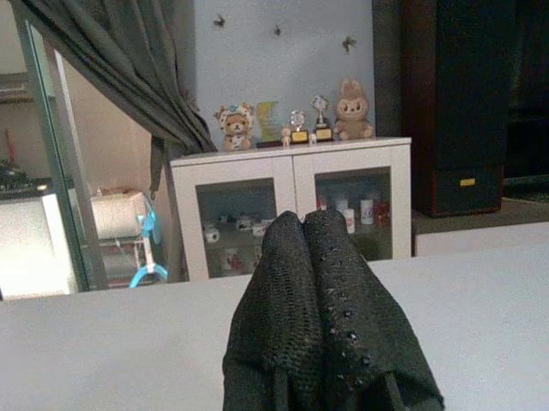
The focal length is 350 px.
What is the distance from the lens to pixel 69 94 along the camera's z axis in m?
1.100

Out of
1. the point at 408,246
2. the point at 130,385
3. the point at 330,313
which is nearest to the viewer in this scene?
the point at 330,313

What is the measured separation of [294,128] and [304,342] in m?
1.136

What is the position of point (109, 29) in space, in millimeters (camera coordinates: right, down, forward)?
(-511, -534, 1039)

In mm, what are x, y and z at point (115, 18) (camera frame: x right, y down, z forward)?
(-484, -558, 1022)

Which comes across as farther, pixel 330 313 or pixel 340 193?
pixel 340 193

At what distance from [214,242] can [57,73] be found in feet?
2.376

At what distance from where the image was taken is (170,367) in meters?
0.350

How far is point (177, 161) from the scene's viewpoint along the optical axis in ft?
3.044

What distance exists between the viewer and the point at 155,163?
1151mm

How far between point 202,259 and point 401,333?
3.148 feet

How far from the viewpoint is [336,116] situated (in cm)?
117.8

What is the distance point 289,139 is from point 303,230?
3.552 ft

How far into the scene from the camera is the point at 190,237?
96.9 cm

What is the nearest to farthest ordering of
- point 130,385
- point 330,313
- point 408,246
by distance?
1. point 330,313
2. point 130,385
3. point 408,246

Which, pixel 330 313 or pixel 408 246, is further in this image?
pixel 408 246

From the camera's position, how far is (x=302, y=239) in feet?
0.262

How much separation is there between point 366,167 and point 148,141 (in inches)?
28.29

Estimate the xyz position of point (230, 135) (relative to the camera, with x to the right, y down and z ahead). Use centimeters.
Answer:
(-15.4, -22.5, 112.0)

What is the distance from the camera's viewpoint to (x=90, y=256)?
46.49 inches

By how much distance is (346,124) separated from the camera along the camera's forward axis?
1.167 metres
